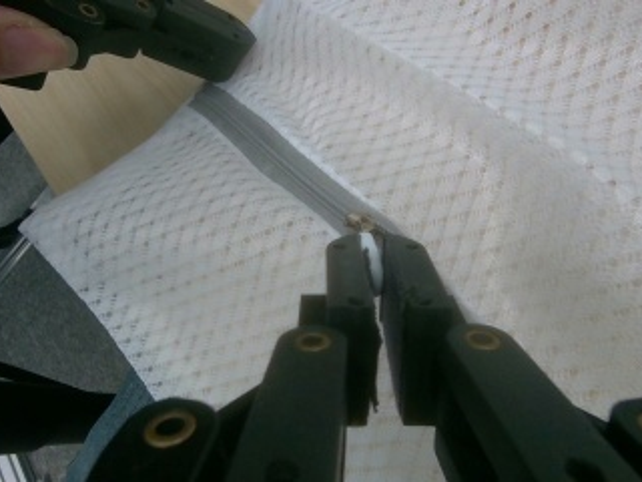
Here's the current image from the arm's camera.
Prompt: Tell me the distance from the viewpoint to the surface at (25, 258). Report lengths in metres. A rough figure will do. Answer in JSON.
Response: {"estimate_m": 1.14}

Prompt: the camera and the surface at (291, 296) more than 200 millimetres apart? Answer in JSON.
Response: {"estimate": false}

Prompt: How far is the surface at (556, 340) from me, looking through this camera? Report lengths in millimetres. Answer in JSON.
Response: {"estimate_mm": 126}

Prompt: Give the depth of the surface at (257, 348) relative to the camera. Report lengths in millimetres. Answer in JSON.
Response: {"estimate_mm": 153}

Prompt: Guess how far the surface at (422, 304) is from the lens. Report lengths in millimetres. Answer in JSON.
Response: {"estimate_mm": 76}

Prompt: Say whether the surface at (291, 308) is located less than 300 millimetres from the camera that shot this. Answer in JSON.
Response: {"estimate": true}

